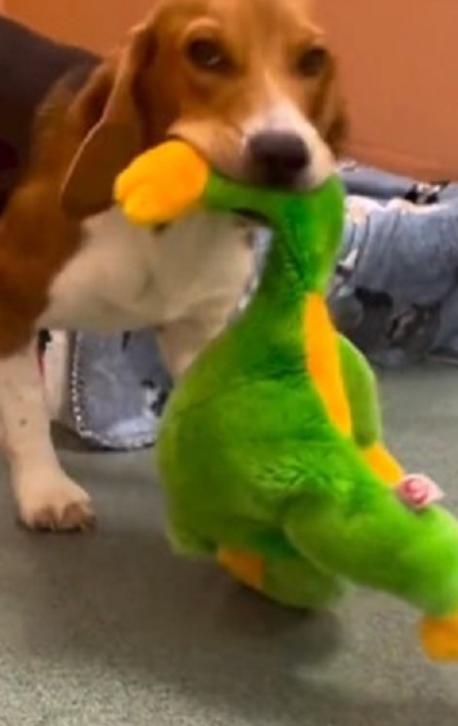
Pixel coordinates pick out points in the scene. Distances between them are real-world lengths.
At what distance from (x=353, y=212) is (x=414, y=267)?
0.43 ft

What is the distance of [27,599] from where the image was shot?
1494 mm

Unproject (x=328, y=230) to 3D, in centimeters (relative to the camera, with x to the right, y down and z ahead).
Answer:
(9, -12, 140)

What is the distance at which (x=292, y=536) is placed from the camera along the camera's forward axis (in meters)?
1.29

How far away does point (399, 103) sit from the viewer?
264 cm

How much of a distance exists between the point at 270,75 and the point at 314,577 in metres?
0.46

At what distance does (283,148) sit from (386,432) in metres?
0.81

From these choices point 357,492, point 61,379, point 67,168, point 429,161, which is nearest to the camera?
point 357,492

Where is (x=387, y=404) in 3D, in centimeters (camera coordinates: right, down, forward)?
(23, 6, 219)

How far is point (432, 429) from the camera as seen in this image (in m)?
2.05

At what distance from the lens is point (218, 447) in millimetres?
1327

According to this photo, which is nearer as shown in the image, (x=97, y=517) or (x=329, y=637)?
(x=329, y=637)

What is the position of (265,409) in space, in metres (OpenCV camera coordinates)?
(0.03, 0.04, 1.31)

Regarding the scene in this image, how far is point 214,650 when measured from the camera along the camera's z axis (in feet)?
4.53

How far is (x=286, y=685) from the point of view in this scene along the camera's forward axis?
132 cm

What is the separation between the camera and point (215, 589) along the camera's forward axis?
4.96 ft

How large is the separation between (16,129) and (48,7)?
1848 millimetres

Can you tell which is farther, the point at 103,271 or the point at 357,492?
the point at 103,271

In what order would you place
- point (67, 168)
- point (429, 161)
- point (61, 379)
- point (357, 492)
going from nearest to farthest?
point (357, 492), point (67, 168), point (61, 379), point (429, 161)

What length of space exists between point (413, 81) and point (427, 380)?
1.93 ft

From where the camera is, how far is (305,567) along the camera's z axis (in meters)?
1.39

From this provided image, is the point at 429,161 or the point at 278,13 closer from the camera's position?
the point at 278,13

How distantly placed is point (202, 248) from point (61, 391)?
483 millimetres
